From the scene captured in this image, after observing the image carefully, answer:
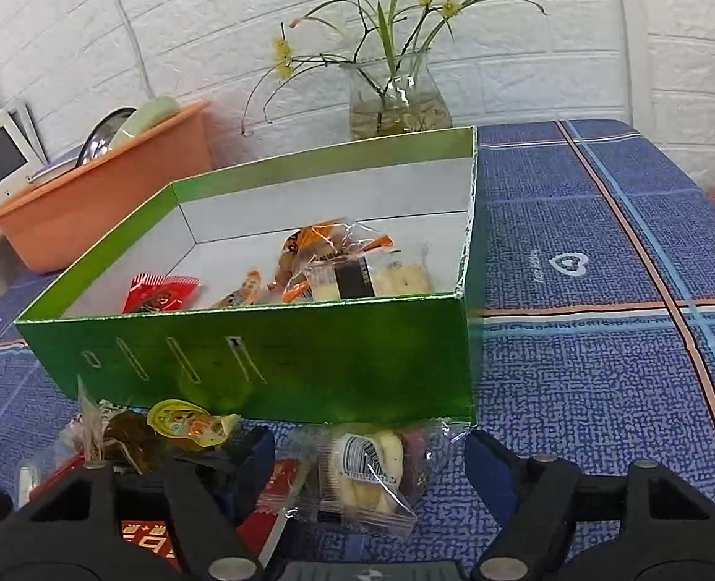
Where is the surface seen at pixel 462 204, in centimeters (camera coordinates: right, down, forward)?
(8.0, -6.7, 34.6)

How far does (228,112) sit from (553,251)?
20.38 inches

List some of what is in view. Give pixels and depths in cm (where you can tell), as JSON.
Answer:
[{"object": "glass vase", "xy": [398, 100]}, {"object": "dark clear-wrapped snack", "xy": [123, 440]}, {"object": "blue counter", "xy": [649, 353], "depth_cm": 18.9}, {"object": "green box", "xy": [278, 353], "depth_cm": 18.7}, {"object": "red sachet", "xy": [160, 292], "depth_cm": 33.7}, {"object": "red packet", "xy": [148, 533]}]

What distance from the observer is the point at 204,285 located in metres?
0.36

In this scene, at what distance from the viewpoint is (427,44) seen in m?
0.42

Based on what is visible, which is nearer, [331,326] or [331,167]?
[331,326]

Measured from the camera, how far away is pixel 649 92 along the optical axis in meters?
0.46

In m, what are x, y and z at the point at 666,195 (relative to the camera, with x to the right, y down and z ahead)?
(0.249, -0.082, 0.309)

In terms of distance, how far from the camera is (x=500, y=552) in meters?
0.06

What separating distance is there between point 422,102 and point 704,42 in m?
0.40

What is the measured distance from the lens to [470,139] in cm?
31.6

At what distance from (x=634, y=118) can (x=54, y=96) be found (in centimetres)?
91.5

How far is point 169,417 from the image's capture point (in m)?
0.21

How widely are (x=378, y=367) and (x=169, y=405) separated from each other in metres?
0.12

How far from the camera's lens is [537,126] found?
1.689 feet

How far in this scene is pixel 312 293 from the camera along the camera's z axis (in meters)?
0.24

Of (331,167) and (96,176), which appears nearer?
(331,167)

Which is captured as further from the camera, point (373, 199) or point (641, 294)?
point (373, 199)
